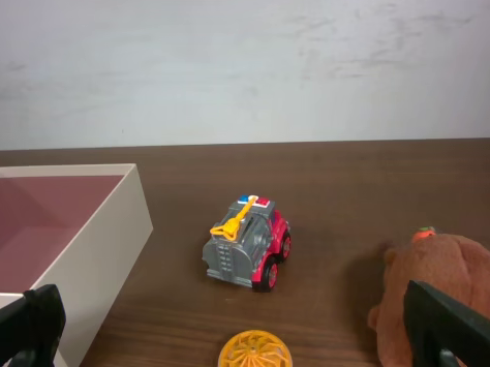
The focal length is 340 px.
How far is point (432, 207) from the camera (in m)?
0.402
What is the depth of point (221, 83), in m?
0.593
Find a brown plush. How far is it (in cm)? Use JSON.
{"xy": [445, 260], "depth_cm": 22.1}
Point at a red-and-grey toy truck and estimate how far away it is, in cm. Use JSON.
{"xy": [249, 244], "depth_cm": 29.2}
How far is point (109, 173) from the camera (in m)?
0.396
